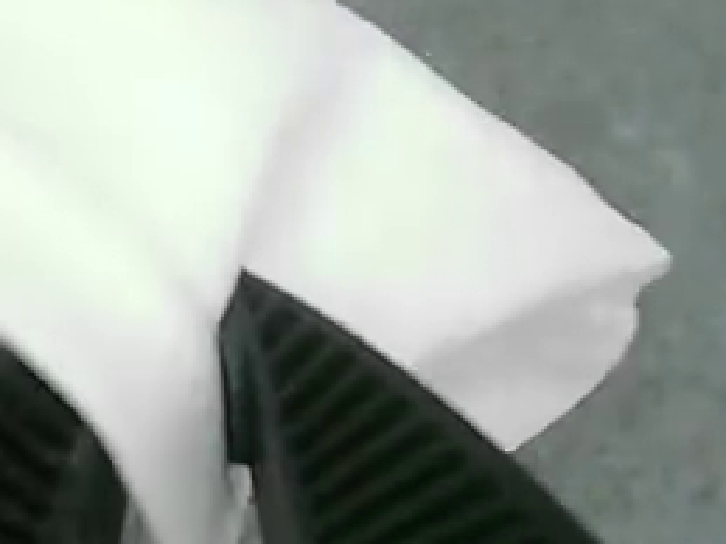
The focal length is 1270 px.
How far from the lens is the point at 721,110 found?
42.1 cm

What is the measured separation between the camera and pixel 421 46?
35.8cm

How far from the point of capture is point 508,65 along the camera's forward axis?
375 mm

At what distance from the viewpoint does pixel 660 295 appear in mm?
420

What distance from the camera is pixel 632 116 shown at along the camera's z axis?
40.2 cm

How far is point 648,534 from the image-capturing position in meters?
0.435

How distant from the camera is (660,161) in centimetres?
41.1

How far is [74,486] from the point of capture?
0.337 feet
